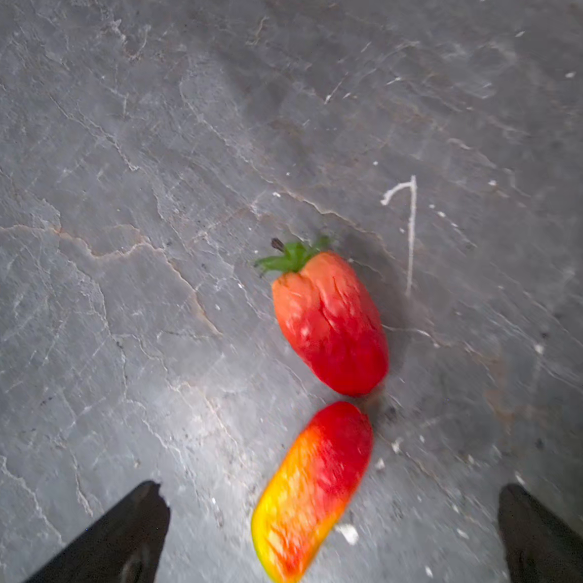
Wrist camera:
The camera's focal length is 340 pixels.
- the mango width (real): 0.039 meters
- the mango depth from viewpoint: 0.168 meters
